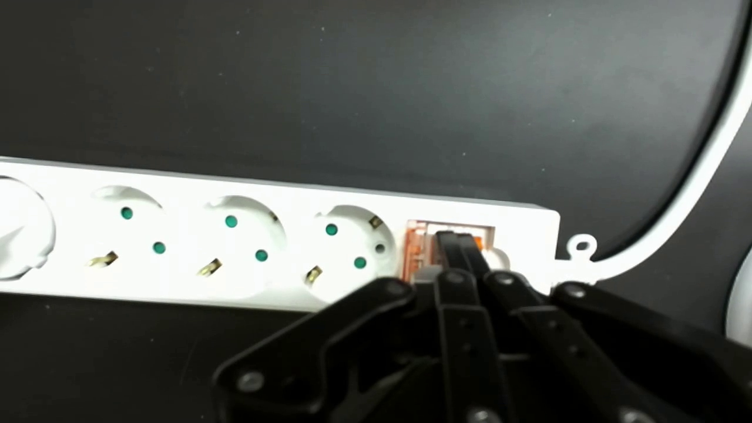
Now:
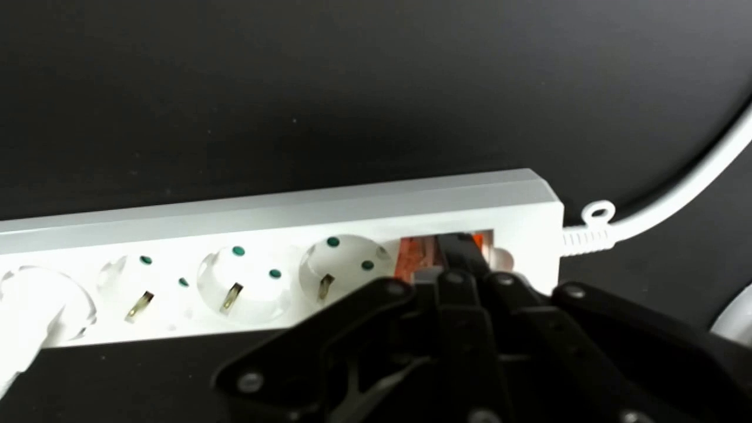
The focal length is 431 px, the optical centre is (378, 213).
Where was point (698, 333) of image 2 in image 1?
on the gripper
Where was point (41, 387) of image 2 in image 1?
out of view
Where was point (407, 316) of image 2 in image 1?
on the gripper
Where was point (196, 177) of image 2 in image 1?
[214, 79]
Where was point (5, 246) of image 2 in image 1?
out of view
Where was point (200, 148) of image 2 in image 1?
[225, 48]
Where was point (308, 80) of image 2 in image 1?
out of view
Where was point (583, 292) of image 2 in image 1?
on the gripper
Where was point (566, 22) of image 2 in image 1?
out of view
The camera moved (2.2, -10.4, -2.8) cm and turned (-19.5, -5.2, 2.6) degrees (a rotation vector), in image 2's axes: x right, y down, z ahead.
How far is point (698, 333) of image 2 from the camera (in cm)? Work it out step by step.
Match in image 1: it moves with the camera, so can't triangulate
Depth by eye ≈ 10.4 cm
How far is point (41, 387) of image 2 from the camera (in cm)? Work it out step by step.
Match in image 1: out of view, so can't triangulate
Depth by eye ≈ 25.6 cm
